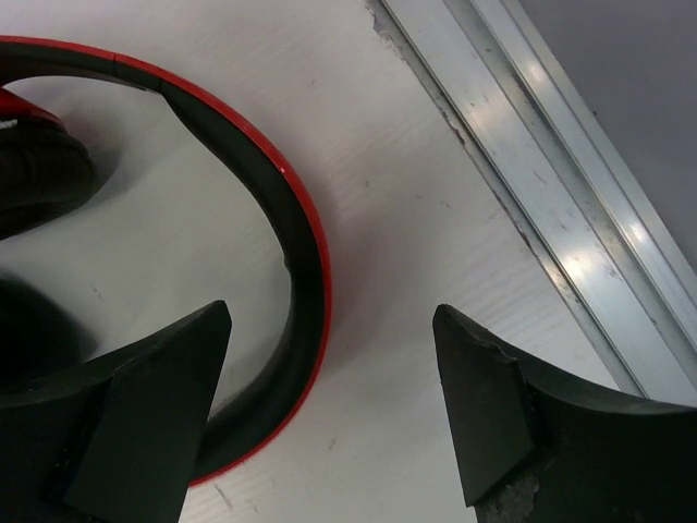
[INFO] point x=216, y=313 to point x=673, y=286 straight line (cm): 19
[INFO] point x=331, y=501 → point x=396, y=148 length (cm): 17
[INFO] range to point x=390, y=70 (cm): 17
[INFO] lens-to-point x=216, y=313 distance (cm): 14
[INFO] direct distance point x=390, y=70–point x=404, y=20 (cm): 2
